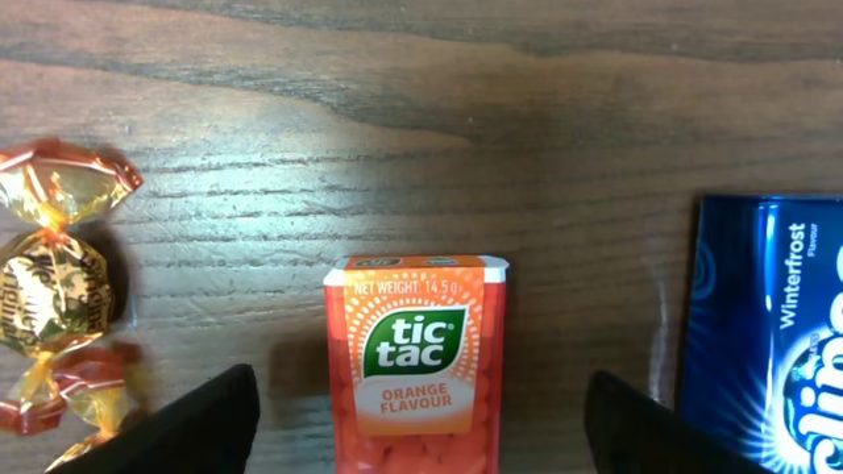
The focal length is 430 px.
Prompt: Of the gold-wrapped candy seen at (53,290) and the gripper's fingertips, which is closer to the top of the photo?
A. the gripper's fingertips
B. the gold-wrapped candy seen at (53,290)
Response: B

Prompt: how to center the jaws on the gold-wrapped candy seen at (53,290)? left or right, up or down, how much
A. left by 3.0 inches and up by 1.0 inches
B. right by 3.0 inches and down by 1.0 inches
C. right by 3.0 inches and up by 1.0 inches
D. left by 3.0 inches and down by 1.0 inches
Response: A

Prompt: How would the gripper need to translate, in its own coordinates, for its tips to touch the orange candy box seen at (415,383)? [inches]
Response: Right by 0.0 inches, up by 0.3 inches and back by 0.1 inches.

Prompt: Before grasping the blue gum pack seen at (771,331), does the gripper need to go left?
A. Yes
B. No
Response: B

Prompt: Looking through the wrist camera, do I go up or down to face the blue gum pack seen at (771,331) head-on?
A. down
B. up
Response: B

